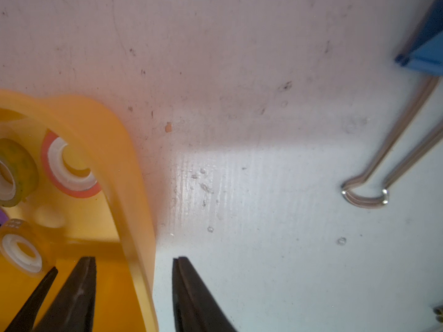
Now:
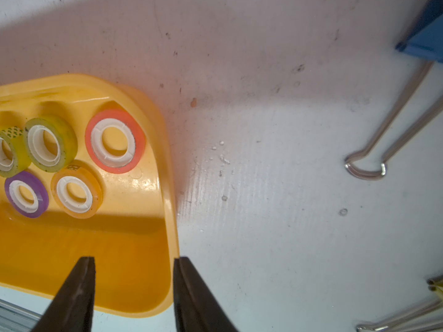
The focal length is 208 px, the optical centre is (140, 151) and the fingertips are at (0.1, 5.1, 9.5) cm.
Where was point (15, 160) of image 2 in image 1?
out of view
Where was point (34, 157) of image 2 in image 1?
out of view
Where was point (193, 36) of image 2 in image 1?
[161, 52]
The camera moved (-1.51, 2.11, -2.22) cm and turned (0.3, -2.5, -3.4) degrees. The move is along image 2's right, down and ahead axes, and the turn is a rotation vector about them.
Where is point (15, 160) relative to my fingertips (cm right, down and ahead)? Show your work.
Same point in image 1: out of view, so can't triangulate
Depth ≈ 20.0 cm
Right of the camera = (x - centre x) × depth / focal length = (15 - 140) × 20.0 / 208 = -12.0 cm
Down from the camera = (y - centre y) × depth / focal length = (160 - 151) × 20.0 / 208 = 0.9 cm
From the fingertips = (right, down, depth) - fingertips = (-12.0, 0.9, 20.0) - (0.1, 5.1, 9.5) = (-12.1, -4.2, 10.5) cm
Between the fingers? no
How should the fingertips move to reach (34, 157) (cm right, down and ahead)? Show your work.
Same point in image 1: out of view, so can't triangulate
Depth ≈ 19.3 cm
Right of the camera = (x - centre x) × depth / focal length = (34 - 140) × 19.3 / 208 = -9.8 cm
Down from the camera = (y - centre y) × depth / focal length = (157 - 151) × 19.3 / 208 = 0.6 cm
From the fingertips = (right, down, depth) - fingertips = (-9.8, 0.6, 19.3) - (0.1, 5.1, 9.5) = (-9.9, -4.5, 9.8) cm
Between the fingers? no
